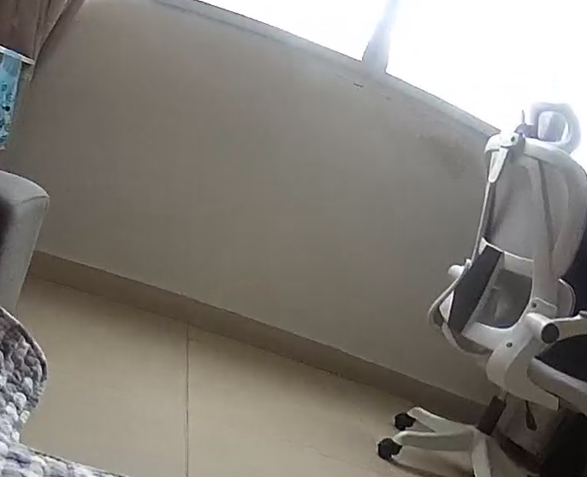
Question: At what distance from the camera does the spot at x=445, y=160 appear (feet)?
Answer: About 7.6 ft.

Question: Tell me if the spot at x=528, y=173 is beyond 8.4 ft from the camera.
Answer: No.

Question: Out of the spot at x=216, y=468 and the spot at x=466, y=200, which one is the farther away?
Answer: The spot at x=466, y=200.

